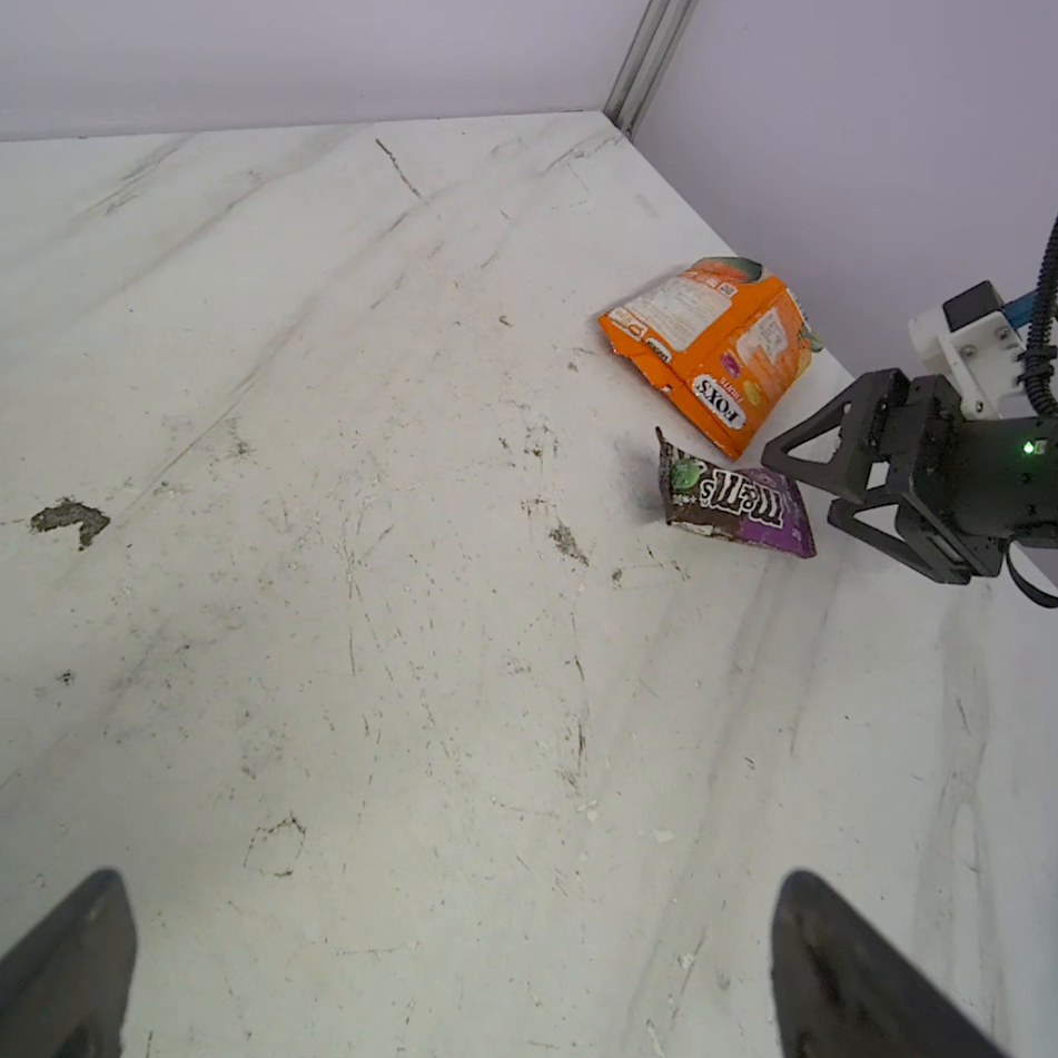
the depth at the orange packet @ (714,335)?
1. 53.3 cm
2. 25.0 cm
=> 1
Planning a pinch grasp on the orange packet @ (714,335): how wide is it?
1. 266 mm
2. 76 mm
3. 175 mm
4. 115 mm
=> 4
